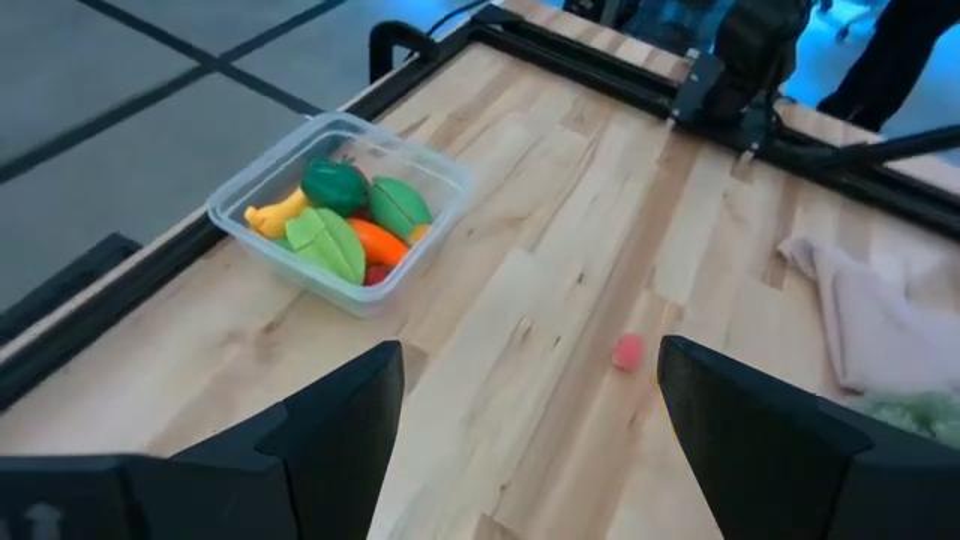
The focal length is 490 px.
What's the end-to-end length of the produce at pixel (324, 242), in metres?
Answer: 0.07 m
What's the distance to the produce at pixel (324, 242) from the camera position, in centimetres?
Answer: 38 cm
